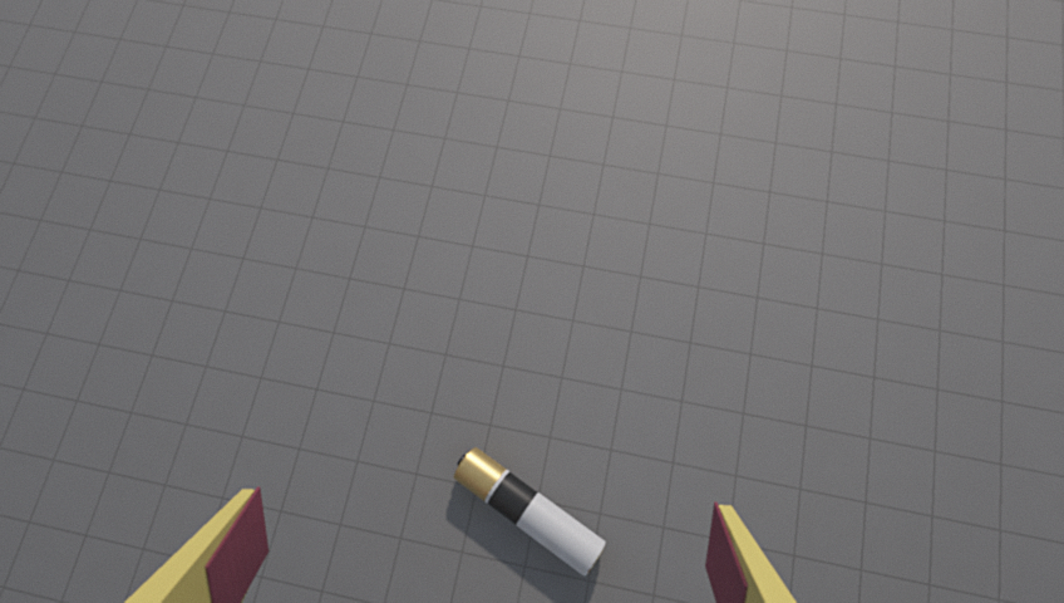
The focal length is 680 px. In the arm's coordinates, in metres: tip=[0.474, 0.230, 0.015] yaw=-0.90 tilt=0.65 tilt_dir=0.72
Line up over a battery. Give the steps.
Battery: pixel (530, 510)
Spot straight below the gripper: (503, 522)
Offset right in the picture ≈ 0.008 m
Offset up in the picture ≈ 0.004 m
Picture right, in the arm's axes = (cos(yaw), sin(yaw)) = (cos(-0.90), sin(-0.90)) = (0.622, -0.783)
Picture up, in the arm's axes = (-sin(yaw), cos(yaw)) = (0.783, 0.622)
Move = offset right * picture right + offset up * picture up = 0.008 * (0.622, -0.783) + 0.004 * (0.783, 0.622) = (0.008, -0.004) m
Target = tip + move = (0.474, 0.230) + (0.008, -0.004) = (0.482, 0.226) m
Distance to move = sqrt(0.008^2 + (-0.004)^2) = 0.009 m
Already lined up (within 0.02 m)? 0.009 < 0.02, so yes
